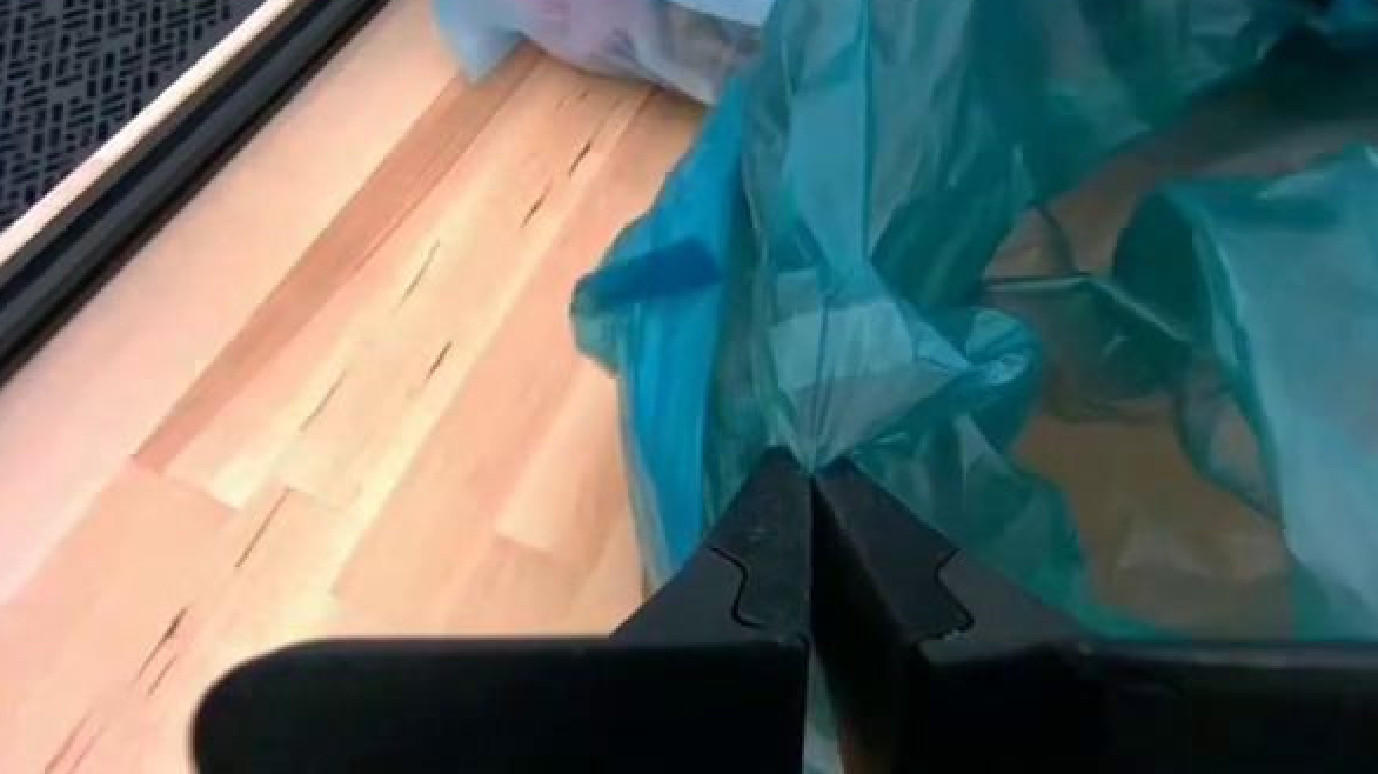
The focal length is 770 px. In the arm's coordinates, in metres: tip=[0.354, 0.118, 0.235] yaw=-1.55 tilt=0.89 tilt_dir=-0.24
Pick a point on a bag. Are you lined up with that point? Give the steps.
Bag: pixel (638, 1)
Spot straight below the gripper: (598, 671)
Error right in the image ≈ -0.019 m, after correcting for the viewing angle (in raw pixels, the point is right of the landing spot)
Error up in the image ≈ 0.292 m
Image right, in the arm's axes = (cos(yaw), sin(yaw)) = (cos(-1.55), sin(-1.55)) = (0.021, -1.000)
Image up, in the arm's axes = (-sin(yaw), cos(yaw)) = (1.000, 0.021)
Move = error right * image right + error up * image up = -0.019 * (0.021, -1.000) + 0.292 * (1.000, 0.021) = (0.292, 0.025) m
Target = tip + move = (0.354, 0.118) + (0.292, 0.025) = (0.646, 0.143) m
Length of the move = sqrt(0.292^2 + 0.025^2) = 0.293 m
Lined up (within 0.02 m)? 0.293 >= 0.02, so no
